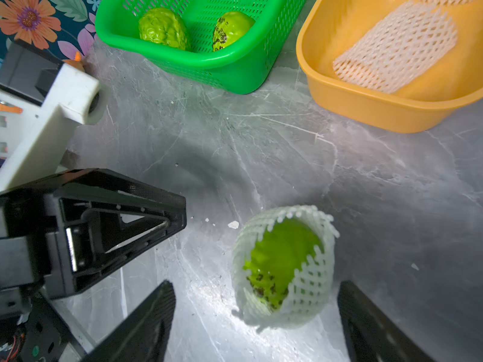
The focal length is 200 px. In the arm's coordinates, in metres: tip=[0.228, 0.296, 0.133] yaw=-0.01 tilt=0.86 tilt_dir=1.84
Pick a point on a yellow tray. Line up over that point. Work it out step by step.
Yellow tray: pixel (471, 71)
Going straight down, the gripper lands at: (289, 273)
Error right in the image ≈ 0.187 m
Error up in the image ≈ 0.172 m
Image right, in the arm's axes = (cos(yaw), sin(yaw)) = (cos(-0.01), sin(-0.01)) = (1.000, -0.010)
Image up, in the arm's axes = (-sin(yaw), cos(yaw)) = (0.010, 1.000)
Move = error right × image right + error up × image up = 0.187 × (1.000, -0.010) + 0.172 × (0.010, 1.000) = (0.189, 0.170) m
Target = tip + move = (0.228, 0.296) + (0.189, 0.170) = (0.417, 0.466) m
Length of the move = √(0.189² + 0.170²) = 0.254 m
Lined up before moving (within 0.02 m)? 0.254 ≥ 0.02, so no
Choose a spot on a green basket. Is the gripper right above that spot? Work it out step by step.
Green basket: pixel (215, 64)
Going straight down, the gripper lands at: (289, 273)
Error right in the image ≈ -0.045 m
Error up in the image ≈ 0.174 m
Image right, in the arm's axes = (cos(yaw), sin(yaw)) = (cos(-0.01), sin(-0.01)) = (1.000, -0.010)
Image up, in the arm's axes = (-sin(yaw), cos(yaw)) = (0.010, 1.000)
Move = error right × image right + error up × image up = -0.045 × (1.000, -0.010) + 0.174 × (0.010, 1.000) = (-0.043, 0.174) m
Target = tip + move = (0.228, 0.296) + (-0.043, 0.174) = (0.185, 0.470) m
Length of the move = √((-0.043)² + 0.174²) = 0.179 m
Lined up (within 0.02 m)? 0.179 ≥ 0.02, so no
